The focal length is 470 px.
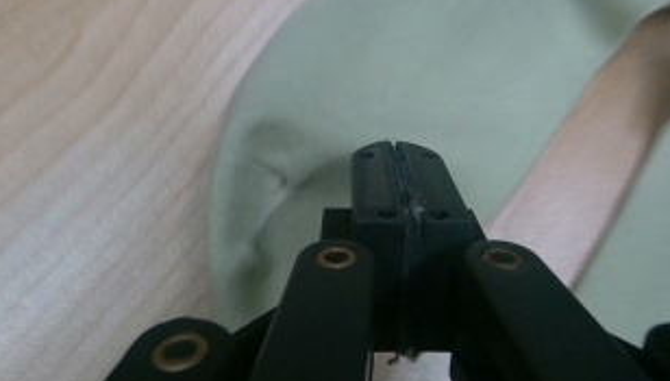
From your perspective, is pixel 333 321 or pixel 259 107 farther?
pixel 259 107

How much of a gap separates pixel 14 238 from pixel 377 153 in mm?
87

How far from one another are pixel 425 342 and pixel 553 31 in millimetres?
107

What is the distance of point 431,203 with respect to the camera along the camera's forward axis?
8.1cm

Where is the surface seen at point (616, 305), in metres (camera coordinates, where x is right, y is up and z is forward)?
(0.072, -0.029, 0.119)

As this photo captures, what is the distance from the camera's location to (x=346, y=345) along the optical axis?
0.056 metres

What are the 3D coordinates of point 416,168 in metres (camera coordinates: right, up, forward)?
(0.016, 0.004, 0.093)

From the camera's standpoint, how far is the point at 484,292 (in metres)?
0.065

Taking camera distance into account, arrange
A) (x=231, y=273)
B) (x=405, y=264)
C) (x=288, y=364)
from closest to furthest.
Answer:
(x=288, y=364) < (x=405, y=264) < (x=231, y=273)

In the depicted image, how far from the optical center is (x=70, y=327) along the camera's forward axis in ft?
0.355

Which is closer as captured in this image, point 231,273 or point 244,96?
point 231,273

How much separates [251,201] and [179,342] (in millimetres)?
43

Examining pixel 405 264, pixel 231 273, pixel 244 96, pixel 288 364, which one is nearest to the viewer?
pixel 288 364

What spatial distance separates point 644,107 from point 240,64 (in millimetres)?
119

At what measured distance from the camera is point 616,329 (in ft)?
0.382

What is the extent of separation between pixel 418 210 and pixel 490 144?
0.058m

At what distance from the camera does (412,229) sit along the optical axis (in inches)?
3.02

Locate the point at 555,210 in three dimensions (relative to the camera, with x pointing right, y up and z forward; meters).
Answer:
(0.059, -0.005, 0.125)

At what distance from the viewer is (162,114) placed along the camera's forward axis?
123 mm

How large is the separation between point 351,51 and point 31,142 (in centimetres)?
8.3

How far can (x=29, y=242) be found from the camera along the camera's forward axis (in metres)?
0.112

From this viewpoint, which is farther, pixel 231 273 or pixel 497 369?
pixel 231 273

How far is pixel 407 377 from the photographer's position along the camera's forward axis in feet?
0.363
